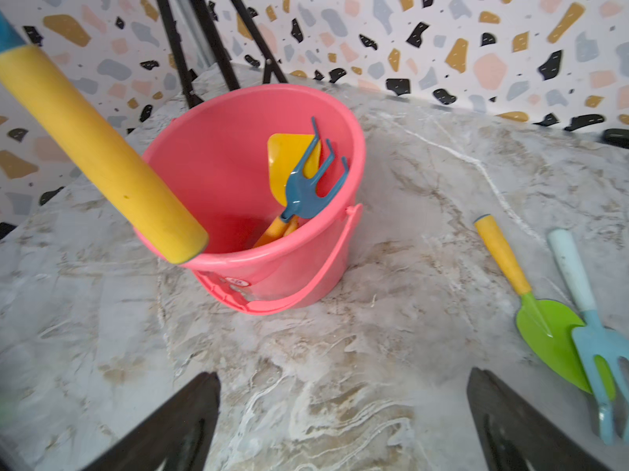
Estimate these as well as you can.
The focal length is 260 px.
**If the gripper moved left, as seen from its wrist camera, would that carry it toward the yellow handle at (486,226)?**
no

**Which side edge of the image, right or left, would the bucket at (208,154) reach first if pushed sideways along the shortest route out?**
left

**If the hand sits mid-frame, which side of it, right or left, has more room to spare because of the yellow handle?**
left

